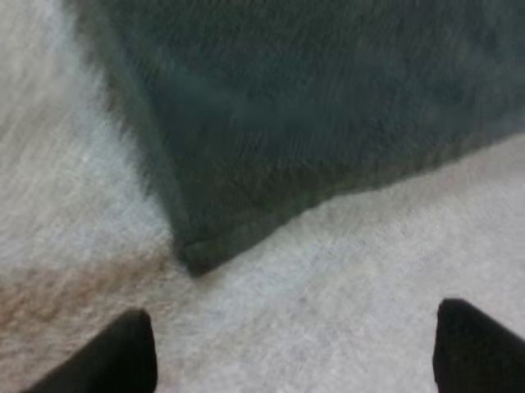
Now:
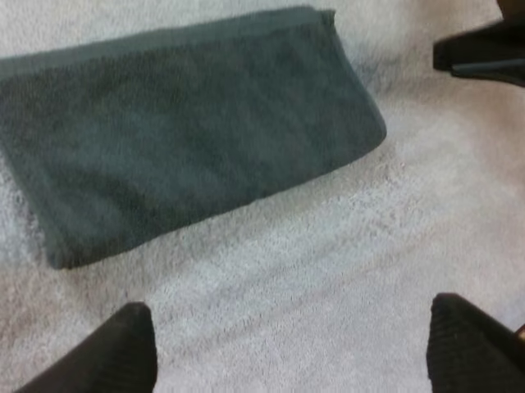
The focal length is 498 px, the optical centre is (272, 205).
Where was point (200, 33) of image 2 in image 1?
out of view
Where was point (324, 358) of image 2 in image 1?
[454, 237]
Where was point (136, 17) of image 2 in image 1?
out of view
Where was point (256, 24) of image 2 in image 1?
out of view
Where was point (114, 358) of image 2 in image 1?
on the gripper
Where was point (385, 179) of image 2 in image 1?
out of view
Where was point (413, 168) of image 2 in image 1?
out of view
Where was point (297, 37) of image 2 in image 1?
out of view
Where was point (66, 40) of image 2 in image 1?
out of view
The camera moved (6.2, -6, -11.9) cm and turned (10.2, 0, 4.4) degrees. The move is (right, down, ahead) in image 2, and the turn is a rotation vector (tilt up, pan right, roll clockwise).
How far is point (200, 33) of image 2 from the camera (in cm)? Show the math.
In image 1: out of view, so can't triangulate
Depth by eye ≈ 38.8 cm
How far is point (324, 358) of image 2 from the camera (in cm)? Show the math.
In image 1: (454, 237)
Lens distortion: small
Corrected for the turn = (454, 237) rotated by (-10.2, 0, -4.4) degrees = (464, 313)
Parallax in x = 464 - 324 = 140 px
Pixels from centre = 464 - 272 = 192 px
Depth = (focal length * move right - pixels from centre * move ahead) / parallax = (498 * 6.2 - 192 * (-11.9)) / 140 = (3087.6 - (-2284.8)) / 140 = 5372.4 / 140 = 38.4 cm
